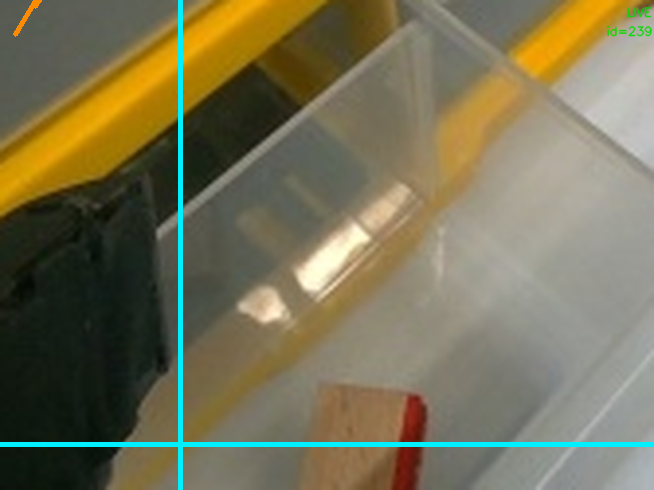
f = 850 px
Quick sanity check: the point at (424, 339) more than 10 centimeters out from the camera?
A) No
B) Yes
B

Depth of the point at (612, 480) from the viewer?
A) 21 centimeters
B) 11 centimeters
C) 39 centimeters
A

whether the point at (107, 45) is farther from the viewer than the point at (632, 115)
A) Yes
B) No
B

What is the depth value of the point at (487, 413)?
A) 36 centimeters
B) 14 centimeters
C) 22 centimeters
C

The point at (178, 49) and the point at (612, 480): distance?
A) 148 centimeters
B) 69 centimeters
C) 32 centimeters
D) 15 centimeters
D

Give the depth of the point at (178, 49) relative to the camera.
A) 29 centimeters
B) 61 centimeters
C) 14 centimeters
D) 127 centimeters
C

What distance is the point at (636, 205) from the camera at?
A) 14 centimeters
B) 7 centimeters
A

